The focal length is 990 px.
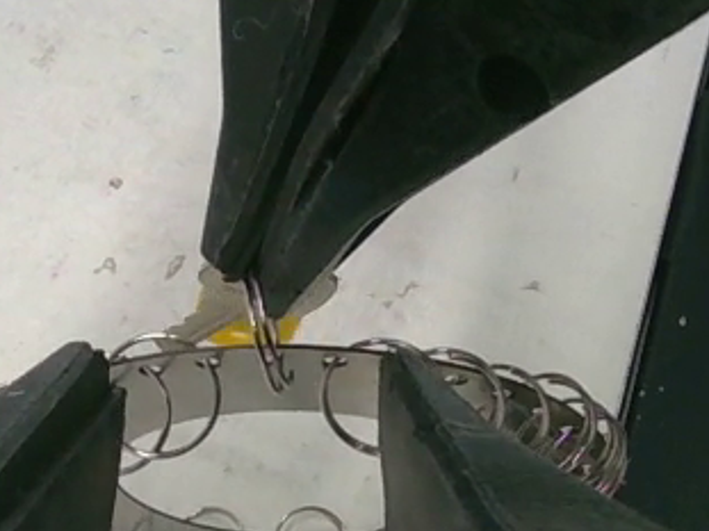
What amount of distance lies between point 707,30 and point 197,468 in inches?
11.36

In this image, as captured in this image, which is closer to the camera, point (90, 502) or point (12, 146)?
point (90, 502)

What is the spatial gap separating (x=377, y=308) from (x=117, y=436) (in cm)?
20.5

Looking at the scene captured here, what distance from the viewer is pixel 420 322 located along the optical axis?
13.38 inches

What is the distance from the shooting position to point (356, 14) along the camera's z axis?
0.115 meters

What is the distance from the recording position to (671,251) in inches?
14.34

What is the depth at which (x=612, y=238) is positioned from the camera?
366 millimetres

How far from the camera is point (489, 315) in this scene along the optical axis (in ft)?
1.127

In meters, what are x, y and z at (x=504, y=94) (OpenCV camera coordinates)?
(0.015, -0.018, 0.103)

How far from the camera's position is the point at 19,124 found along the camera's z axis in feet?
1.239

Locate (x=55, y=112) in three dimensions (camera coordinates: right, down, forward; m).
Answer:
(-0.119, -0.061, 0.382)

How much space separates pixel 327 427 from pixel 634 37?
0.243 metres

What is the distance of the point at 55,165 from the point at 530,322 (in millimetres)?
184

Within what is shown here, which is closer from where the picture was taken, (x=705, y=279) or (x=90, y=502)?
(x=90, y=502)

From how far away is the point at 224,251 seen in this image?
0.506 ft

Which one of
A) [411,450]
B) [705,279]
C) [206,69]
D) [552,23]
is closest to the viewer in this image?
[552,23]

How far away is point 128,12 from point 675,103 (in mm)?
230

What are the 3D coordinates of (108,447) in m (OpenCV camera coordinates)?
(-0.034, 0.025, 0.134)

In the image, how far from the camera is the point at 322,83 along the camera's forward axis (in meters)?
0.123

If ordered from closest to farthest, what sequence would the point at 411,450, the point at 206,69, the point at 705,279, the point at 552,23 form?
the point at 552,23 → the point at 411,450 → the point at 705,279 → the point at 206,69

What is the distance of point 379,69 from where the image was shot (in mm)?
112

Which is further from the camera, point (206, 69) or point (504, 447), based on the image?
point (206, 69)
